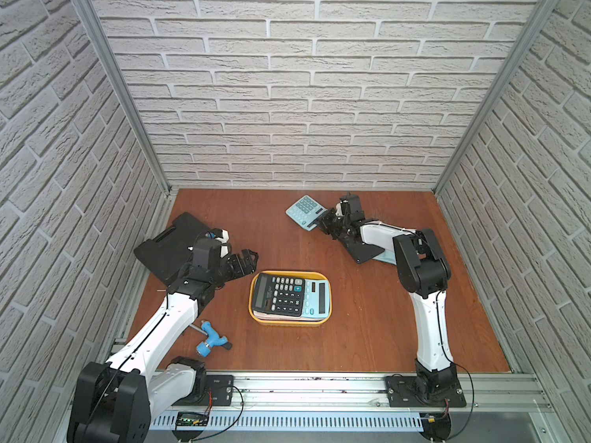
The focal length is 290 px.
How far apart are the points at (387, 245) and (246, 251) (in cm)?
36.4
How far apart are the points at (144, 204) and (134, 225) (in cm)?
10.6
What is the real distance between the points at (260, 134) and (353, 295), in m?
0.66
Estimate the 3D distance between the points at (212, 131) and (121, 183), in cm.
35.9
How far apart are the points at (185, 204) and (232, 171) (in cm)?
23.7
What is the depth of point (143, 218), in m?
1.09
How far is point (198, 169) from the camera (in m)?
1.20
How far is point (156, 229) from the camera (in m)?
1.14
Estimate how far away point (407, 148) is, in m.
1.12
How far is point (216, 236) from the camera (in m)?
0.76
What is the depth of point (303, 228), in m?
1.08
